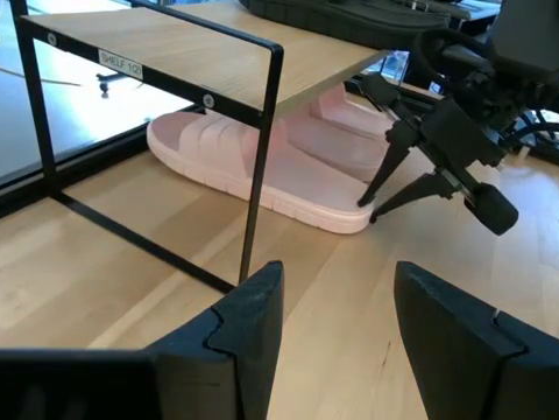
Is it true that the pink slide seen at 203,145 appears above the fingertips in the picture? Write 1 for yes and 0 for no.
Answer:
1
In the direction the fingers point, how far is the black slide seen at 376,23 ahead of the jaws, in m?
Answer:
0.312 metres
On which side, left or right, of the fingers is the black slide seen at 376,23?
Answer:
Right
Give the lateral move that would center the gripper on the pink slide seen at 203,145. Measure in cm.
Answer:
Left 11.1 centimetres
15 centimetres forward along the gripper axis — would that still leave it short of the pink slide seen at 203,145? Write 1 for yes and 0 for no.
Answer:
1
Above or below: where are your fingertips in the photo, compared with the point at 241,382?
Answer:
Above
